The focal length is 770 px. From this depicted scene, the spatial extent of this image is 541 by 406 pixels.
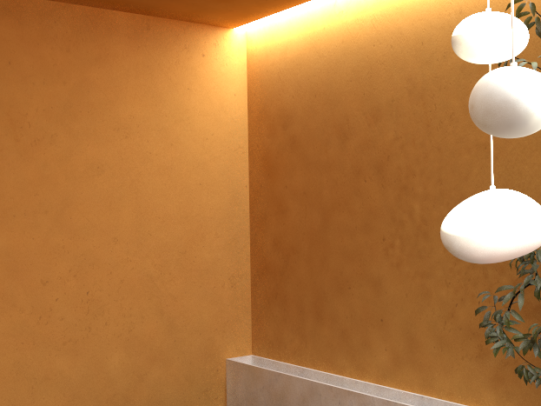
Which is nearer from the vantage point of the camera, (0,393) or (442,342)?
(442,342)

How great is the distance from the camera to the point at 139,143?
5602mm

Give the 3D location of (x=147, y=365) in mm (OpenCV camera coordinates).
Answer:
(-898, 1182, 5600)

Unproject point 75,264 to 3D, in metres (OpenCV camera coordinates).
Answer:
(-1.34, 0.42, 5.29)

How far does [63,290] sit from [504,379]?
289 centimetres

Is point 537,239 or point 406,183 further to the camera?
point 406,183

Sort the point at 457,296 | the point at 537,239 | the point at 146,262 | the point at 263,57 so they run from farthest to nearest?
the point at 263,57
the point at 146,262
the point at 457,296
the point at 537,239

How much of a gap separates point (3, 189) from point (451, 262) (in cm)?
287

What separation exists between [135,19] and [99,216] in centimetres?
146

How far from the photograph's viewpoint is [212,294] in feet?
19.5

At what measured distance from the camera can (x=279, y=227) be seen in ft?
19.3

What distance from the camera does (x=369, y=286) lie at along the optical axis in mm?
5089

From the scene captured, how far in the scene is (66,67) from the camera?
5.28 m

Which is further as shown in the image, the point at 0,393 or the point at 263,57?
the point at 263,57

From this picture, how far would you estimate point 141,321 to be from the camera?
5580mm

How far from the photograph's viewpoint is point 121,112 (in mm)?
5520

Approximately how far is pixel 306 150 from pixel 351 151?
1.54 ft

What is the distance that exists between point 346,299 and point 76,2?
275 centimetres

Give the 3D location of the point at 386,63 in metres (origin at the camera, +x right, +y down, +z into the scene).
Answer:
(0.75, -0.90, 4.95)

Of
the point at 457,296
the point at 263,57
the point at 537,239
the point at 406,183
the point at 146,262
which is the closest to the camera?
the point at 537,239

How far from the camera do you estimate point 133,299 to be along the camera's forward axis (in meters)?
5.55

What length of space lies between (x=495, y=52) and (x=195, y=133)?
5127mm

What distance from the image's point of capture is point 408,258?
4.81 meters
